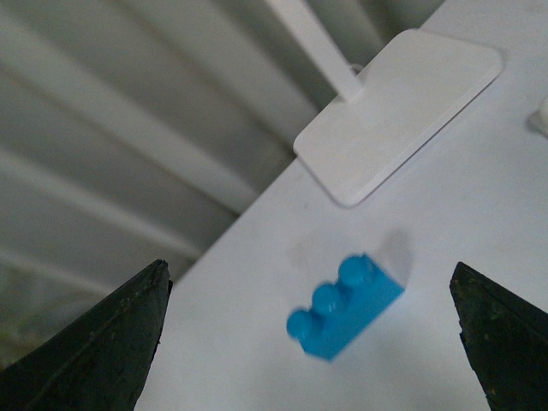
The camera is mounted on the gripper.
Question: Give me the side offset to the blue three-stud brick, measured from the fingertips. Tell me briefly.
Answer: About 5.3 cm to the right.

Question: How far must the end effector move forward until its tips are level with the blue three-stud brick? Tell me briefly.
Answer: 13.4 cm or so.

